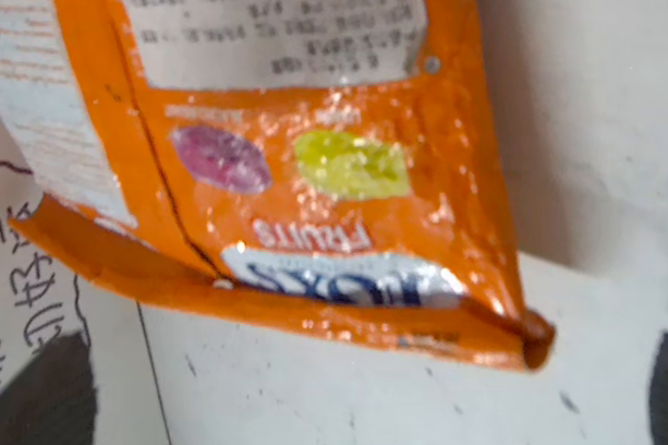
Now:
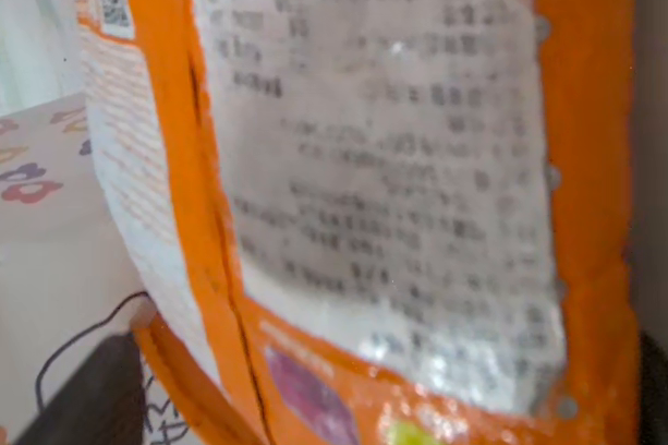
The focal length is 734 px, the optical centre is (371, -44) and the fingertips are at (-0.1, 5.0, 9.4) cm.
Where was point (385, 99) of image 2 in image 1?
out of view
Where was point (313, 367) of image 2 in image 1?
[222, 123]
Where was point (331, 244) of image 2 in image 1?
out of view
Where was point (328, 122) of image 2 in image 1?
out of view
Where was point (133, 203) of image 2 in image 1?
[13, 64]
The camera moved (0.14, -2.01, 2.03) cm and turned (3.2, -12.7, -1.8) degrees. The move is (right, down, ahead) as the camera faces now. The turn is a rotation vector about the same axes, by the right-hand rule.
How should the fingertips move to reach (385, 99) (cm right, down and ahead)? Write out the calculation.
In image 1: out of view, so can't triangulate
Depth by eye ≈ 7.8 cm
Right of the camera = (x - centre x) × depth / focal length = (385 - 371) × 7.8 / 734 = 0.1 cm
Down from the camera = (y - centre y) × depth / focal length = (99 - (-44)) × 7.8 / 734 = 1.5 cm
From the fingertips = (right, down, depth) - fingertips = (0.1, 1.5, 7.8) - (-0.1, 5.0, 9.4) = (0.2, -3.5, -1.6) cm
Between the fingers? no
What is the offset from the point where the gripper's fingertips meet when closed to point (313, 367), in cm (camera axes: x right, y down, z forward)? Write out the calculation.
In image 1: (222, 123)
Lens distortion: small
With the camera's turn undone = (222, 123) rotated by (-3.2, 12.7, 1.8) degrees = (380, 161)
Parallax in y = 161 - 367 = -206 px
Pixels from centre = 161 - (-44) = 205 px
Depth = (focal length × move down - pixels from centre × move ahead) / parallax = (734 × (-2.01) - 205 × 2.03) / (-206) = (-1475.34 - 416.15) / (-206) = -1891.49 / (-206) = 9.2 cm
Right of the camera ≈ -0.7 cm
Down from the camera ≈ 4.8 cm
From the fingertips = (right, down, depth) - fingertips = (-0.7, 4.8, 9.2) - (-0.1, 5.0, 9.4) = (-0.6, -0.2, -0.2) cm
Between the fingers? yes
